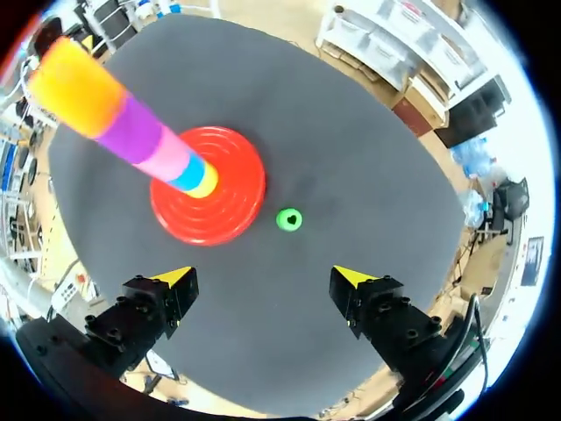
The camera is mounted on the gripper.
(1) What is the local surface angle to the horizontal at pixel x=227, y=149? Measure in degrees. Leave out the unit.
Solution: 1
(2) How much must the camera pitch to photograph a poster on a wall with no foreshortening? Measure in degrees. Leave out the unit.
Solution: 85
